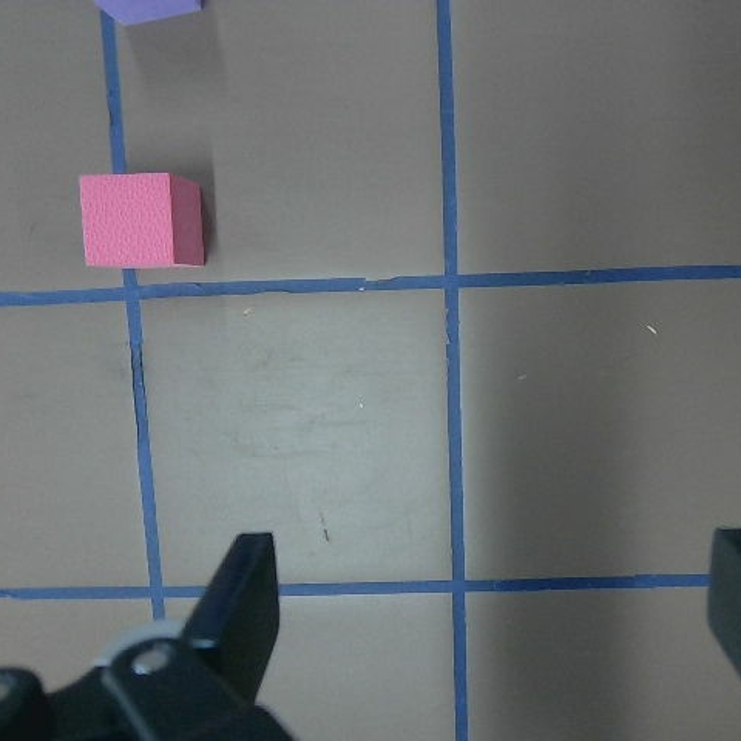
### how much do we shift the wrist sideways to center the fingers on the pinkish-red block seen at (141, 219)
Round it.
21 cm left

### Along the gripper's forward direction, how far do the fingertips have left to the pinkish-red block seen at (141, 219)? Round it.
About 33 cm

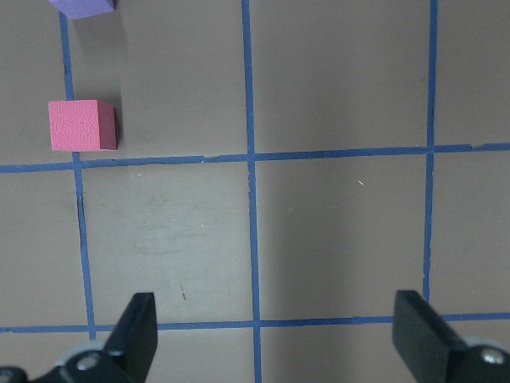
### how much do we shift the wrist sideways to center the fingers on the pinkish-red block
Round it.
22 cm left

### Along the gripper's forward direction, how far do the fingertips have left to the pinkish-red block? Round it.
About 33 cm

